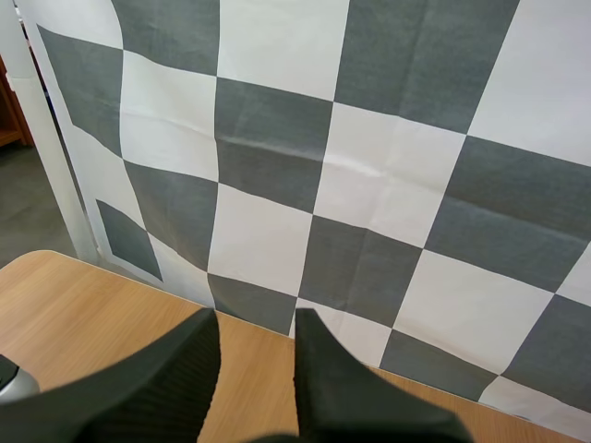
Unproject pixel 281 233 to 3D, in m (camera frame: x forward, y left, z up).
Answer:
(0.538, 0.024, -0.012)

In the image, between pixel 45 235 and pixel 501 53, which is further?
pixel 45 235

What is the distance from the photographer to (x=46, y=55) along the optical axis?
0.543m

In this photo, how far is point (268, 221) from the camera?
1.761 ft

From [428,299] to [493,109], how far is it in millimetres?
259

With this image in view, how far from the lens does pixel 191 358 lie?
9.2 cm

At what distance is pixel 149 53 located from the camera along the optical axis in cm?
47.3

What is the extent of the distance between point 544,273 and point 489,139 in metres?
0.173

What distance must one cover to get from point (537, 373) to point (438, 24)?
0.450 meters

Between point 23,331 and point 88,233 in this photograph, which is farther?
point 88,233

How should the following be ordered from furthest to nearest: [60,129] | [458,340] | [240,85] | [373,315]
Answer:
[60,129]
[373,315]
[458,340]
[240,85]

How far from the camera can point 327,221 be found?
50.2 centimetres

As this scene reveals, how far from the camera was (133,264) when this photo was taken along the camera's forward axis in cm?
76.7

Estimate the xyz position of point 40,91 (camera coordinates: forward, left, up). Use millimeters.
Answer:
(586, 426, 221)

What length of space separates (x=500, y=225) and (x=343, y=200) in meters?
0.188

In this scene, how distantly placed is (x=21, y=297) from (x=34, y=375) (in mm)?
166

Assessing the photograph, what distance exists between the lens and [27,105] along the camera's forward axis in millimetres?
589

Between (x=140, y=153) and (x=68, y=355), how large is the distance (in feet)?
1.078

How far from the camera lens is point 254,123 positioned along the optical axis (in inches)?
18.56

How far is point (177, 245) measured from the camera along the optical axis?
618 millimetres

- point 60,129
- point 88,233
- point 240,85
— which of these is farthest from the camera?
point 88,233

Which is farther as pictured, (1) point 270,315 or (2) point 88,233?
(2) point 88,233

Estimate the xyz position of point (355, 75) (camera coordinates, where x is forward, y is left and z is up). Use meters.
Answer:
(0.400, -0.065, 0.169)
